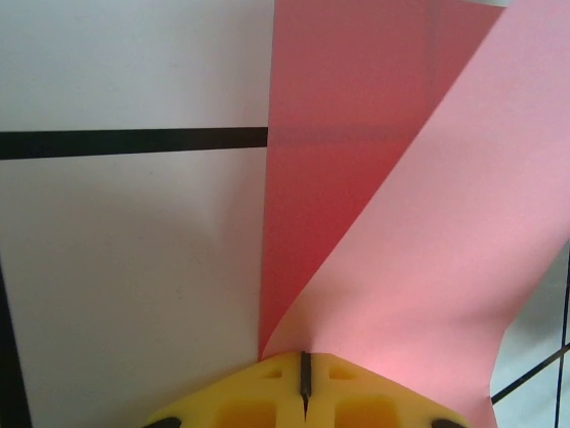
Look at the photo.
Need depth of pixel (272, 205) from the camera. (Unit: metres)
It's 0.086 m away.

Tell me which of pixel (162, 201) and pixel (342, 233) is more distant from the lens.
The more distant is pixel (342, 233).

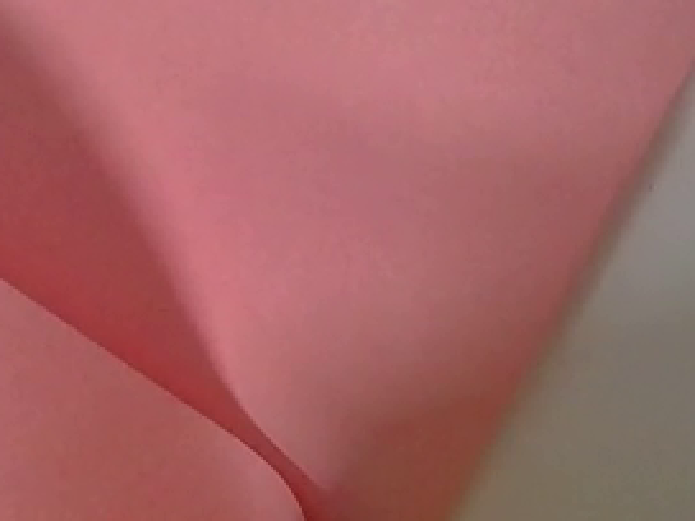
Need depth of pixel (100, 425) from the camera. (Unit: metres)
It's 0.097 m away.

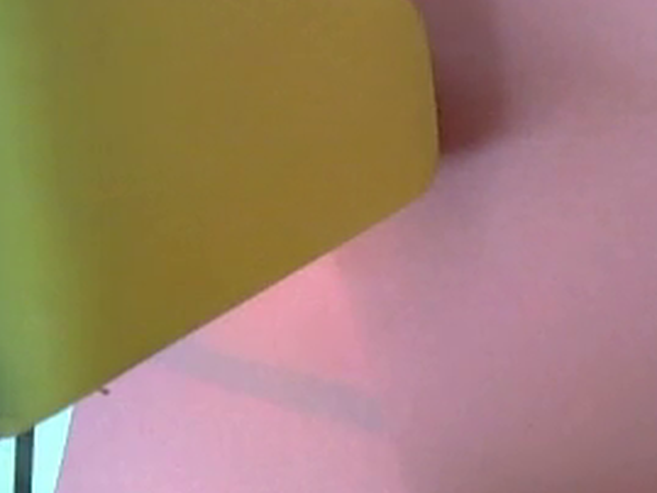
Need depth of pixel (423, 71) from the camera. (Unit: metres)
It's 0.075 m away.

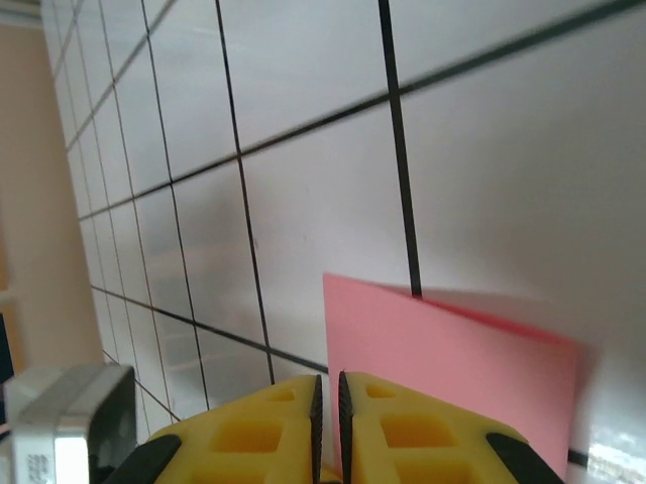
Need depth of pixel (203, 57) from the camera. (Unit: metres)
It's 0.210 m away.

